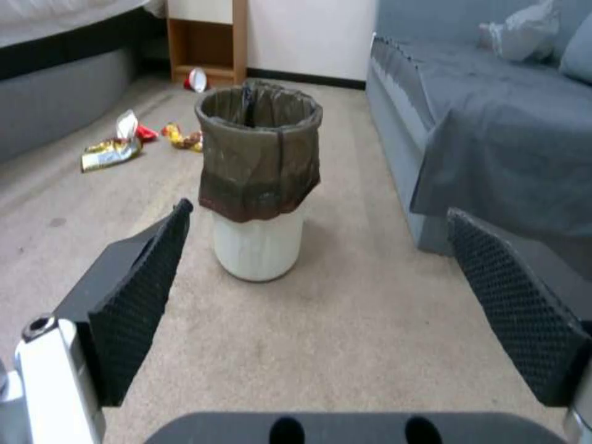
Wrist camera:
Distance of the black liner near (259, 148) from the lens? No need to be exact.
49 cm.
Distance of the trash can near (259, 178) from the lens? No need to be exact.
52 cm.
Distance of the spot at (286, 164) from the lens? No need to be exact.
52 cm.
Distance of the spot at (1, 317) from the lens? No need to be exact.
50 cm.
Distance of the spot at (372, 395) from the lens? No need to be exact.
46 cm.
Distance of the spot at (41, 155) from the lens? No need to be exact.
94 cm.
